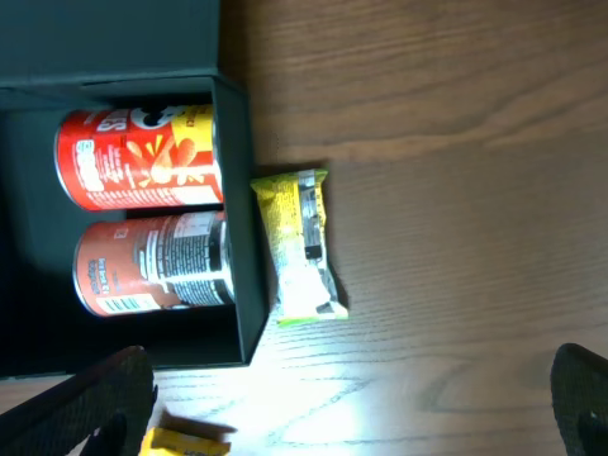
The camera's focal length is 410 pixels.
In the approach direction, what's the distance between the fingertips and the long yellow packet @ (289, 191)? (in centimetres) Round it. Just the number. 21
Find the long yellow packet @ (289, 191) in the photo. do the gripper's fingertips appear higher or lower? lower
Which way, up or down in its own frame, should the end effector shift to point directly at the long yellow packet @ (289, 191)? down
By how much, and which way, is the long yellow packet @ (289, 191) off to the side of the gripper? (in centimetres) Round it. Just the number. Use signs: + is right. -4
